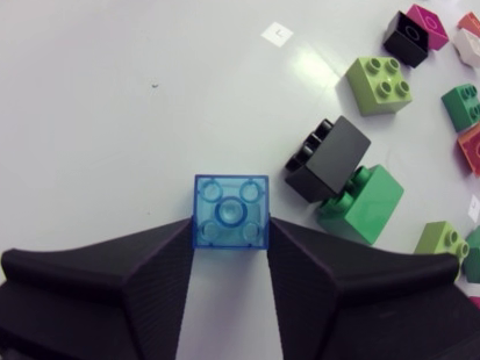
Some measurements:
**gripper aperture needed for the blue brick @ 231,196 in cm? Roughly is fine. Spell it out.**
Three centimetres

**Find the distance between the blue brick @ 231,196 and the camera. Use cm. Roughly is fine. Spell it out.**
Eleven centimetres

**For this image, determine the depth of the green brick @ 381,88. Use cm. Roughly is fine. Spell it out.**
Thirteen centimetres

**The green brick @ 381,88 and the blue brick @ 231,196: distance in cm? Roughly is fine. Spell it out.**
Ten centimetres

